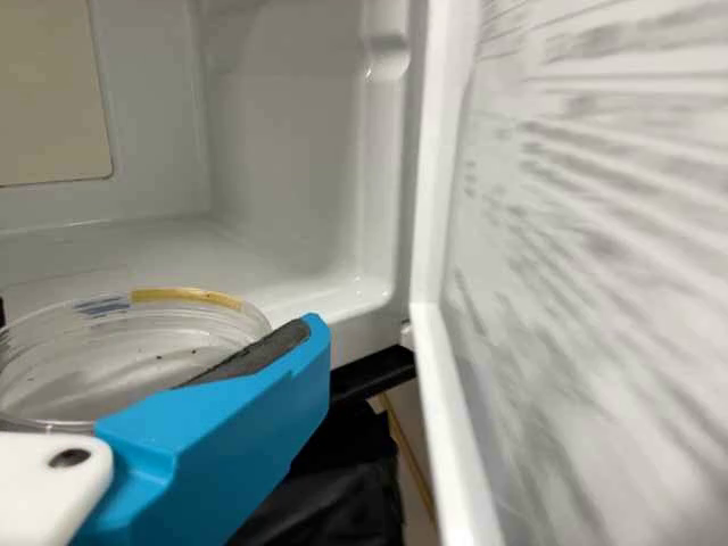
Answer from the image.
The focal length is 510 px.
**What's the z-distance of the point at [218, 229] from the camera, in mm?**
442 millimeters

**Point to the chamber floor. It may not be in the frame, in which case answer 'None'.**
[245, 267]

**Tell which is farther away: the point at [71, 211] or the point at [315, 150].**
the point at [71, 211]

